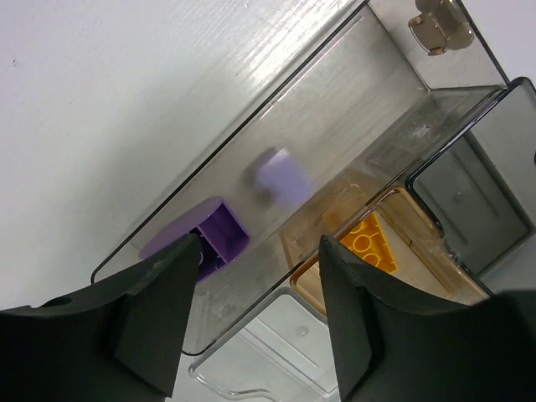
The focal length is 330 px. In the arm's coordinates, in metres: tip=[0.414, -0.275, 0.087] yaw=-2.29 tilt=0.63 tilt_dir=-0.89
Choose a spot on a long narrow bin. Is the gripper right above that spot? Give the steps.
Long narrow bin: pixel (360, 92)
Spot straight below the gripper: (248, 198)
Offset right in the picture ≈ 0.075 m
Offset up in the picture ≈ 0.069 m
Picture right, in the arm's axes = (cos(yaw), sin(yaw)) = (cos(-2.29), sin(-2.29)) = (-0.659, -0.752)
Picture up, in the arm's axes = (-sin(yaw), cos(yaw)) = (0.752, -0.659)
Move = offset right × picture right + offset up × picture up = 0.075 × (-0.659, -0.752) + 0.069 × (0.752, -0.659) = (0.002, -0.102) m
Goal = tip + move = (0.414, -0.275) + (0.002, -0.102) = (0.416, -0.377) m
Distance to move = √(0.002² + (-0.102)²) = 0.102 m
Lined up (within 0.02 m)? 0.102 ≥ 0.02, so no
